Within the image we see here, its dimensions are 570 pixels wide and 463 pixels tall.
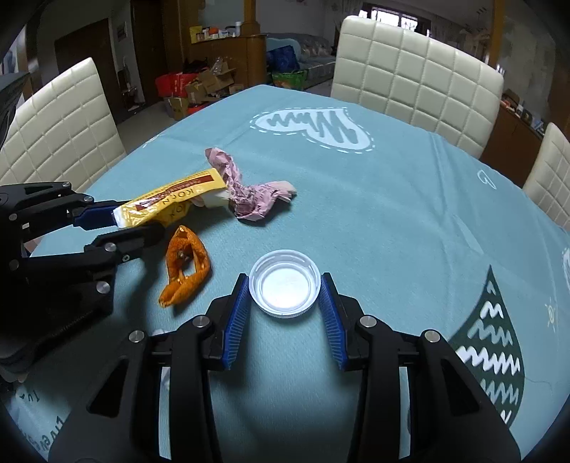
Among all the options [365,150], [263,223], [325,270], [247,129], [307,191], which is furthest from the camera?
[247,129]

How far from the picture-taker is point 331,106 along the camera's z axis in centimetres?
33.0

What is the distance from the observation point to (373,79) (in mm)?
375

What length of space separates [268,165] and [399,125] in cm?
25.3

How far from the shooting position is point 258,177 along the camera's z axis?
0.20 meters

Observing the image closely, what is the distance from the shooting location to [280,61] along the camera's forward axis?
1957 mm

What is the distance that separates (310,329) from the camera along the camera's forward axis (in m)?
0.12

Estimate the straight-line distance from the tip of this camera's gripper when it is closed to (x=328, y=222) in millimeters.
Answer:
65

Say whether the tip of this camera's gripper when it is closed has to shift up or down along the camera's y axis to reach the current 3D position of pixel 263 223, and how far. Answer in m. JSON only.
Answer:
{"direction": "up", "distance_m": 0.041}

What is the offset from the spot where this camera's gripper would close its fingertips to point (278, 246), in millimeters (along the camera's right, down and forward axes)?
(-5, -24, 23)

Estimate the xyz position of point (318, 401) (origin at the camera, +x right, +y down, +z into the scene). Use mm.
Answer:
(18, 93, 90)

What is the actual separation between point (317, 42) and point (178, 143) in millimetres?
5121

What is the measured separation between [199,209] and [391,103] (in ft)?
1.52

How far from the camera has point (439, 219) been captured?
6.81 inches

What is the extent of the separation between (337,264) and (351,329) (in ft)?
0.24

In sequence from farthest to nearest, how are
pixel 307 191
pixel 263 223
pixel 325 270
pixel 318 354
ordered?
1. pixel 307 191
2. pixel 263 223
3. pixel 325 270
4. pixel 318 354

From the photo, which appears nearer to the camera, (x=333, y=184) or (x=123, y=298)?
(x=123, y=298)

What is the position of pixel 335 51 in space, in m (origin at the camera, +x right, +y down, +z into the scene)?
(1.213, -4.213, 3.874)

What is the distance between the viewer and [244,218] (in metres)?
0.17

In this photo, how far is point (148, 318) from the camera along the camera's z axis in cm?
11.4

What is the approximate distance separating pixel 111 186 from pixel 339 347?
0.27 metres

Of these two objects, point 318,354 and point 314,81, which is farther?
point 314,81

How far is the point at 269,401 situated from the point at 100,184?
0.29m

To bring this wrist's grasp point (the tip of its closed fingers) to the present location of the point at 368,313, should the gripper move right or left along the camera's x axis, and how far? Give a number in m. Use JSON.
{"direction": "right", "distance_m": 0.051}

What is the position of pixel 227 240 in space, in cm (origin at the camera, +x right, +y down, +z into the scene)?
(-4.1, 0.8, 15.5)

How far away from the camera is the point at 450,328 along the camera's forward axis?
11.0 centimetres

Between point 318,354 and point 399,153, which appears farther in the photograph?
point 399,153
